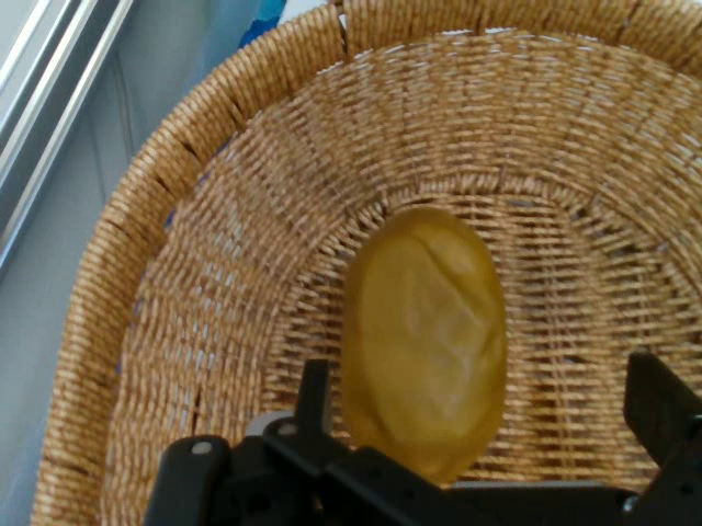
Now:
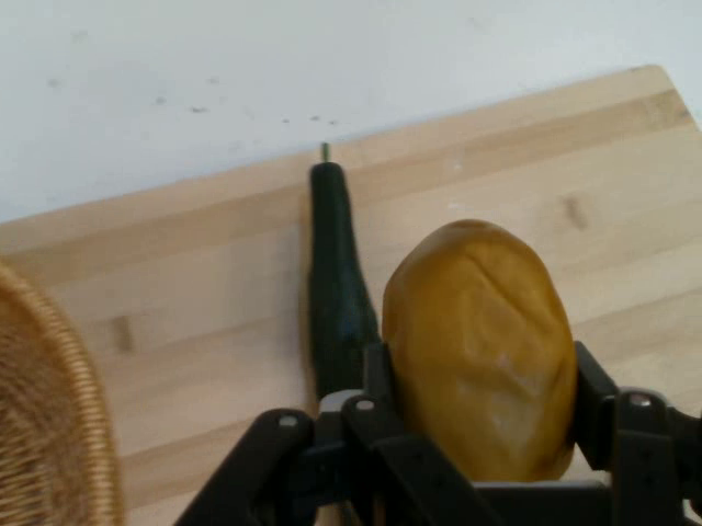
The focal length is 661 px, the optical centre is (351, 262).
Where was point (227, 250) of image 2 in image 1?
out of view
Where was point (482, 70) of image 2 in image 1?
out of view
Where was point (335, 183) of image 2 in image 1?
out of view
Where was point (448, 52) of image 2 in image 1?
out of view
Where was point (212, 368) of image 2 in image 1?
out of view
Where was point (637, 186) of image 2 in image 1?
out of view
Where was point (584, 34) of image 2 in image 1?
out of view
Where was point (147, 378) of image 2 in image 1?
out of view
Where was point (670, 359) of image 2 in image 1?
out of view
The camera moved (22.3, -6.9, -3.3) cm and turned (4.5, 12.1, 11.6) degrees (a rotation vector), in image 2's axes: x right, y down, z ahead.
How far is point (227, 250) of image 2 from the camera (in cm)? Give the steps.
Match in image 1: out of view, so can't triangulate
Estimated depth ≈ 35.6 cm
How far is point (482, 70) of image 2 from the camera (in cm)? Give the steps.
Match in image 1: out of view, so can't triangulate
Estimated depth ≈ 42.8 cm
